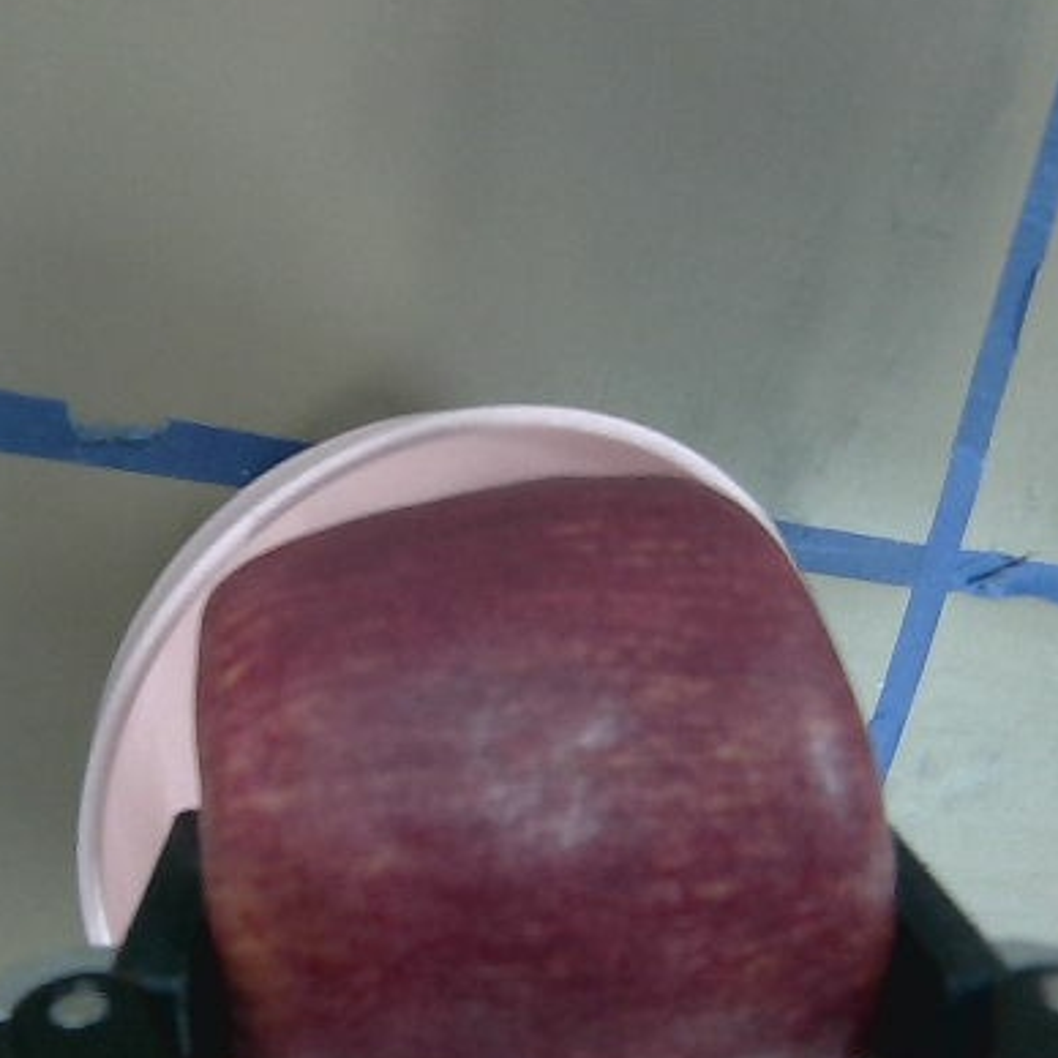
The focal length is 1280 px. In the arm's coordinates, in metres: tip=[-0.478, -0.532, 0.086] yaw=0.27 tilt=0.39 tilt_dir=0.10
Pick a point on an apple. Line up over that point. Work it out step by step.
Apple: at (549, 827)
Spot straight below the gripper: (525, 871)
Error right in the picture ≈ -0.013 m
Error up in the picture ≈ 0.023 m
Picture right, in the arm's axes = (cos(yaw), sin(yaw)) = (cos(0.27), sin(0.27)) = (0.964, 0.267)
Picture up, in the arm's axes = (-sin(yaw), cos(yaw)) = (-0.267, 0.964)
Move = error right × picture right + error up × picture up = -0.013 × (0.964, 0.267) + 0.023 × (-0.267, 0.964) = (-0.019, 0.019) m
Target = tip + move = (-0.478, -0.532) + (-0.019, 0.019) = (-0.497, -0.513) m
Length of the move = √((-0.019)² + 0.019²) = 0.027 m
Lined up before the move (within 0.02 m)? 0.027 ≥ 0.02, so no
